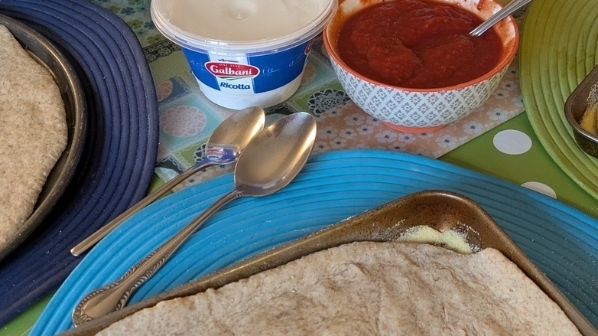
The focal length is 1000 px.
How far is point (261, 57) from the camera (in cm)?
59.9
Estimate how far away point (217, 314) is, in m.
0.504
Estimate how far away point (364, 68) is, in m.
0.605
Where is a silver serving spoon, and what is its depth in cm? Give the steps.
Location: (248, 180)
Edges: (73, 323), (315, 119)
Apparent span = √((315 - 73)² + (323 - 119)²) = 317 px
True span ≈ 18.2 cm
Depth = focal length × true span / apparent span = 1000 × 18.2 / 317 = 57.4 cm
